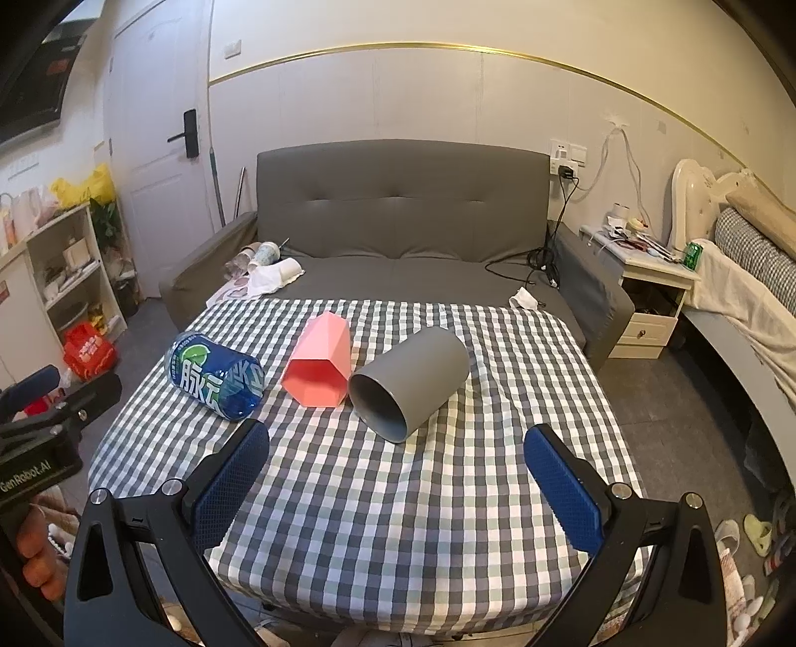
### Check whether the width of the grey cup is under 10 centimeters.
yep

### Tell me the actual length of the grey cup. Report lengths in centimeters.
12.0 centimeters

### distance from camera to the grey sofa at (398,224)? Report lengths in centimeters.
108.6 centimeters

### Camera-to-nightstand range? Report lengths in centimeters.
105.9 centimeters

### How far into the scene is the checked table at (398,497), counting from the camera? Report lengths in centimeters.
21.5 centimeters

